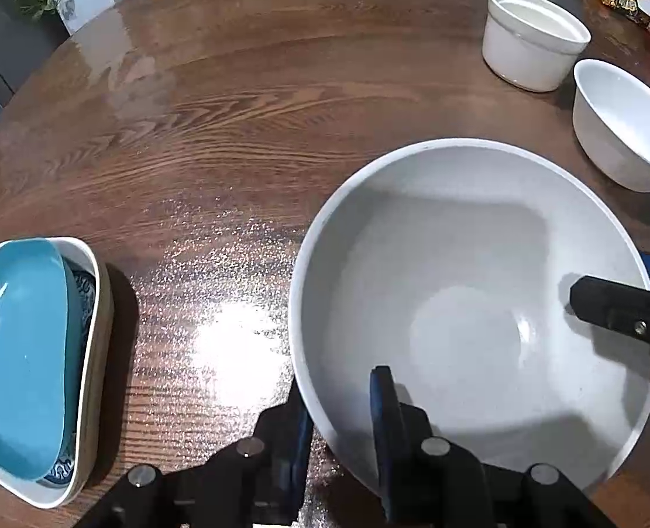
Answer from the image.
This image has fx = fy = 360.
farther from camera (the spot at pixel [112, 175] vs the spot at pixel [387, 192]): spot at pixel [112, 175]
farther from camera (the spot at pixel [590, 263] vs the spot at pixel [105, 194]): spot at pixel [105, 194]
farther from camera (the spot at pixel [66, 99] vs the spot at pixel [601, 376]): spot at pixel [66, 99]
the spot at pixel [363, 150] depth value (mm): 199
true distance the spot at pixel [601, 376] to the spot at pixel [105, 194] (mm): 289
